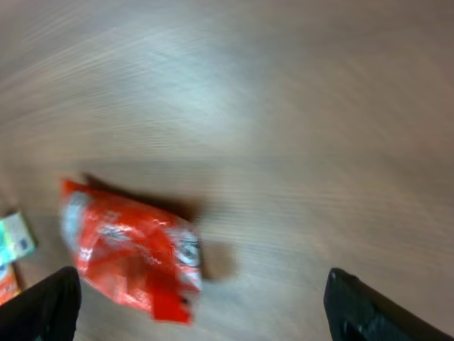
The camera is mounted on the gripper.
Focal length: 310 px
<question>What's the left-right separation from the fingertips to the bag at pixel [131, 241]?</question>
<answer>Left by 5cm.</answer>
<question>The bag at pixel [131, 241] is how far from the camera?</question>
<answer>22cm.</answer>
